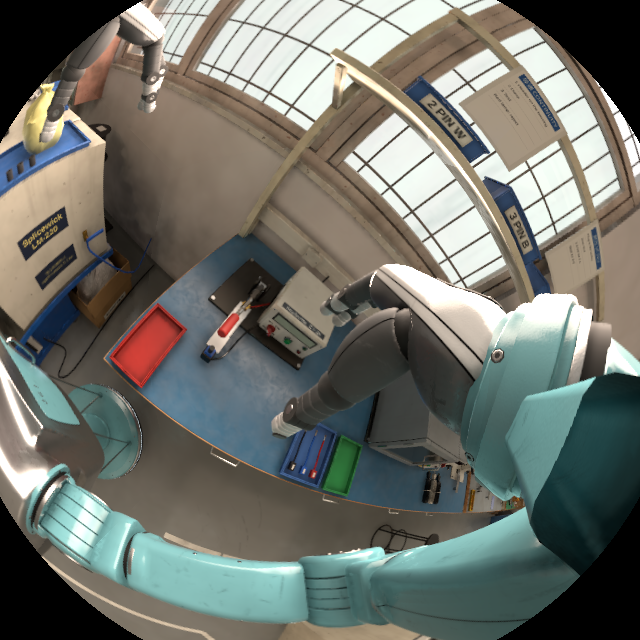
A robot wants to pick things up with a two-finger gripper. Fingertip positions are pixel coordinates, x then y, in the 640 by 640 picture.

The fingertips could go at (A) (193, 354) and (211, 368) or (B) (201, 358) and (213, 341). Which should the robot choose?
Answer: B

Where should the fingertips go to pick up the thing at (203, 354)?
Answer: [[200, 345], [217, 359]]

